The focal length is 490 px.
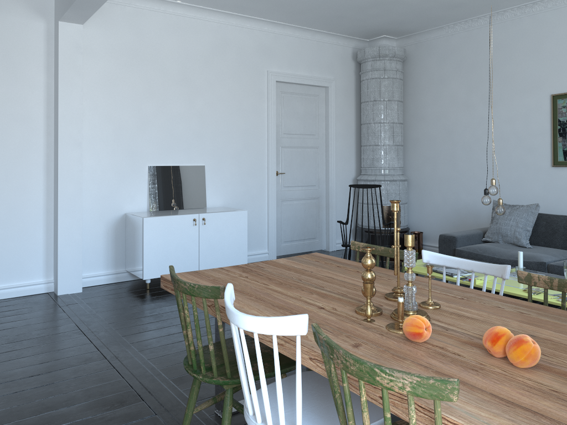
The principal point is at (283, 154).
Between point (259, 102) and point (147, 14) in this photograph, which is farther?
point (259, 102)

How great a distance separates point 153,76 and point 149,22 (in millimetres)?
607

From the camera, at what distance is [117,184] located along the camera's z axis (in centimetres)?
523

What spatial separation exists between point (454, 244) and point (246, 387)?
13.4ft

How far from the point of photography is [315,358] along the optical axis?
1.45 m

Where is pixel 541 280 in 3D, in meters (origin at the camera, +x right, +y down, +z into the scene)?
(1.04, 0.51, 1.97)

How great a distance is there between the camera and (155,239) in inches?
192

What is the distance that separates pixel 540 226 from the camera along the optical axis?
5182 millimetres

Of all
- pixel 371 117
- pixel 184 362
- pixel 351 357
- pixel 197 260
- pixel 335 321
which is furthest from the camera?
pixel 371 117

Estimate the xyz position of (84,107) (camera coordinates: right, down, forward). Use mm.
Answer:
(-2058, -484, 5040)

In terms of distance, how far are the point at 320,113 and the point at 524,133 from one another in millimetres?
2631

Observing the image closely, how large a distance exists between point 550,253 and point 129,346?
3910 millimetres

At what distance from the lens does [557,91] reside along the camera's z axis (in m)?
5.46

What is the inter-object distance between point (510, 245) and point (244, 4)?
3947 mm

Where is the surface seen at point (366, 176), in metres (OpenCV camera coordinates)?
(1.18, 0.31, 6.92)

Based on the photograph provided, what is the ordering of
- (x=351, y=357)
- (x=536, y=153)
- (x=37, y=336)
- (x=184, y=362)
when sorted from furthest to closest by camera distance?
(x=536, y=153)
(x=37, y=336)
(x=184, y=362)
(x=351, y=357)

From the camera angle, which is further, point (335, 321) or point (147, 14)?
point (147, 14)

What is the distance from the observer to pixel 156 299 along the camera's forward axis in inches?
179

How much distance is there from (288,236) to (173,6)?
3271 millimetres

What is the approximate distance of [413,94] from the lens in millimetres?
7078

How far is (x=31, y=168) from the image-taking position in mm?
4744

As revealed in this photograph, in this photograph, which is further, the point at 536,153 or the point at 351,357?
the point at 536,153

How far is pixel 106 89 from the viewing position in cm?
517
